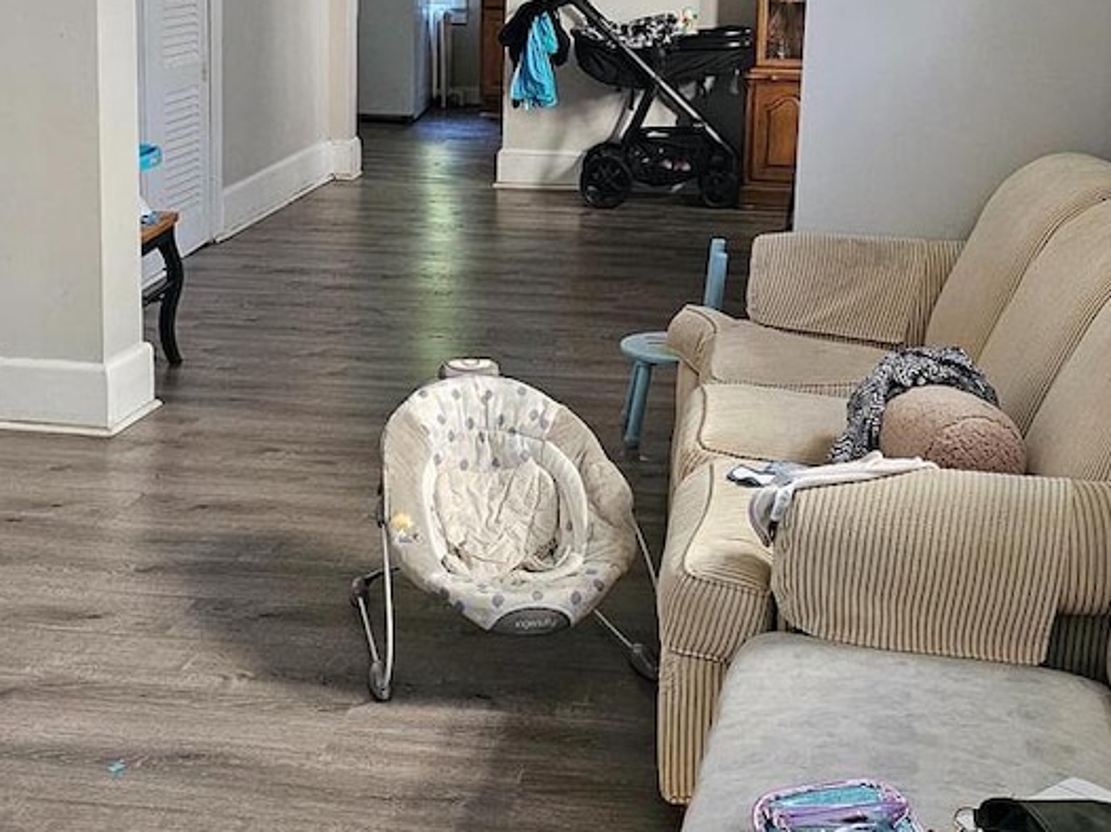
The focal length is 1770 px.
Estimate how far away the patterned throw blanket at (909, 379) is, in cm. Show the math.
Opposite edges: (830, 460), (996, 393)
Real size ≈ 32.7 cm
Size in pixels = sqrt((996 - 830)^2 + (460 - 393)^2) = 179 px
Distance from the camera = focal length * real size / size in pixels = 1770 * 32.7 / 179 = 323.3 cm
